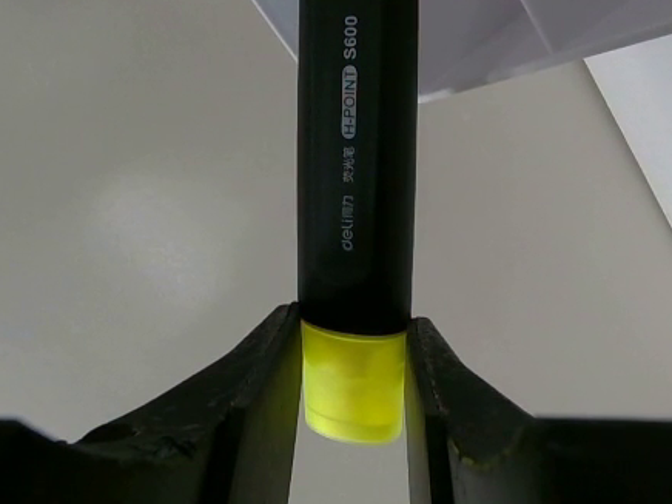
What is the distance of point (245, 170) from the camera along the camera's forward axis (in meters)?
0.380

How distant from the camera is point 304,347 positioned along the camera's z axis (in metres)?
0.141

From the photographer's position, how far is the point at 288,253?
1.313ft

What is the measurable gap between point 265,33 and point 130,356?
0.754 feet

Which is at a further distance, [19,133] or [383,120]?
[19,133]

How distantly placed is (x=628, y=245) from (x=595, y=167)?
0.212ft

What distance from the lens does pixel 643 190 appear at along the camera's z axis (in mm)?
397

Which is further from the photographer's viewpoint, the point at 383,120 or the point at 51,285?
the point at 51,285

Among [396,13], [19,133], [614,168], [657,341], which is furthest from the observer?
[657,341]

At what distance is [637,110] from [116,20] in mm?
299

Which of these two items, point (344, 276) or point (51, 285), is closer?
point (344, 276)

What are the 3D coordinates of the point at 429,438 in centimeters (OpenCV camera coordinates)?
(1.1, 2.3, 7.3)

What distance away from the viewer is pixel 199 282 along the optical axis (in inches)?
15.87

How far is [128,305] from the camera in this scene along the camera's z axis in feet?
1.331

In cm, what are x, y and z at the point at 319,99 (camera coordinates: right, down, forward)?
(-0.3, -3.1, 12.3)

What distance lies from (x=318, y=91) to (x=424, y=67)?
0.045 meters

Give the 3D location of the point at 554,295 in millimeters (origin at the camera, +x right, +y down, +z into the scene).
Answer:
(155, 31, 421)

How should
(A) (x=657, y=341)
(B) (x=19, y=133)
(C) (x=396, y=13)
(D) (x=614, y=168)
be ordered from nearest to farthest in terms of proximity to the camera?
1. (C) (x=396, y=13)
2. (B) (x=19, y=133)
3. (D) (x=614, y=168)
4. (A) (x=657, y=341)

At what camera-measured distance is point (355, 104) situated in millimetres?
122

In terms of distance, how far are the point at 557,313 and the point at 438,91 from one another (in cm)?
32.0

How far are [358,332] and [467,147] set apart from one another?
0.902 ft

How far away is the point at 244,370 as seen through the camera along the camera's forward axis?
10.2 cm

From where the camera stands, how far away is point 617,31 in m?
0.097
